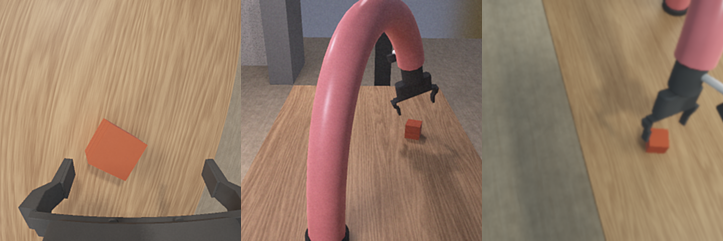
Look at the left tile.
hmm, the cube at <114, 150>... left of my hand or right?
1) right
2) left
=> 2)
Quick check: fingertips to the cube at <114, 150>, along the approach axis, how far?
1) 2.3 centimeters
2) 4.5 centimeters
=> 2)
